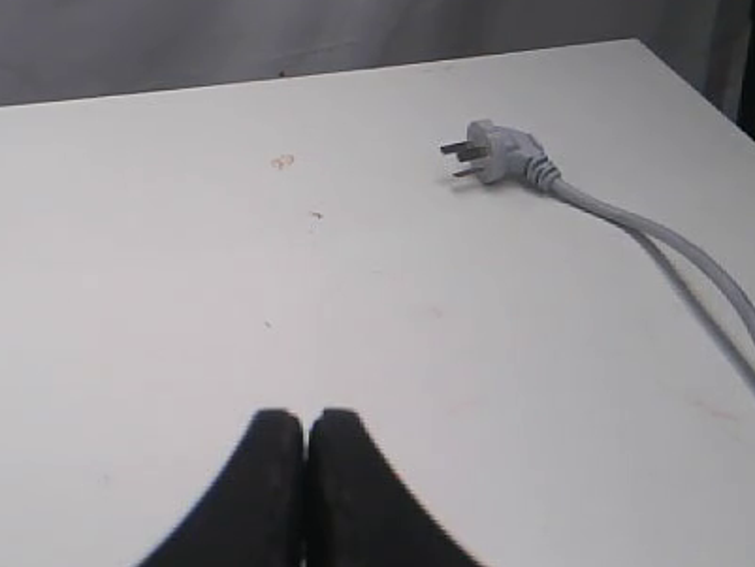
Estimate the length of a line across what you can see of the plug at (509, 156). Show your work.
Physical size ≈ 6.0 cm
Opposite edges: (450, 143), (556, 168)
Size in pixels = √((556 - 450)² + (168 - 143)²) = 109 px
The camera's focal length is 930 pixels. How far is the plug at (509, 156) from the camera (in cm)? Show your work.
Depth = focal length · physical size / size in pixels = 930 · 6.0 / 109 = 51.2 cm
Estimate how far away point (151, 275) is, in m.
0.473
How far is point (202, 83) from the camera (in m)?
0.973
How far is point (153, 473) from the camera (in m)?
0.360
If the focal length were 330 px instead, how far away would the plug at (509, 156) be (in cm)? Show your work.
Depth = focal length · physical size / size in pixels = 330 · 6.0 / 109 = 18.2 cm
